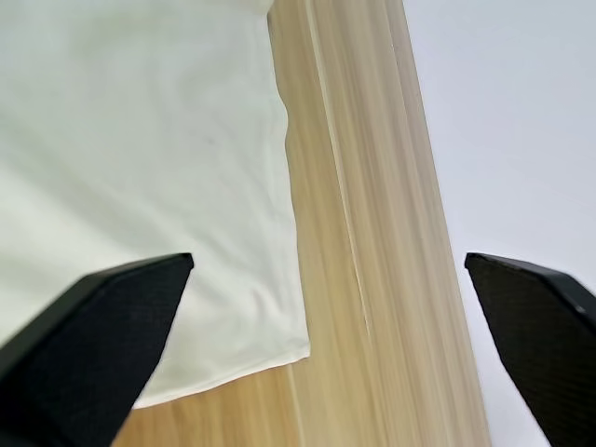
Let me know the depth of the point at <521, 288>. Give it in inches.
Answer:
2.8
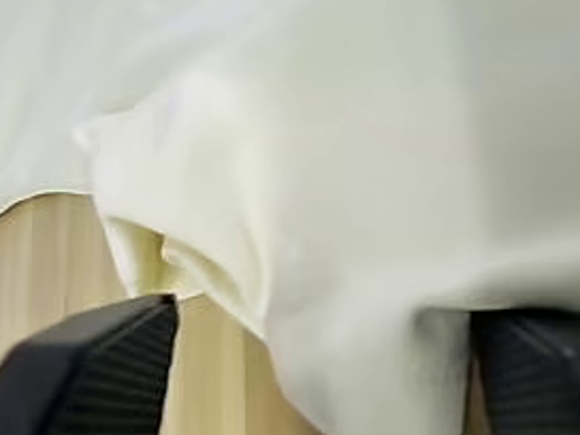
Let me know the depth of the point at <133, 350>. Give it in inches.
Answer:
3.2
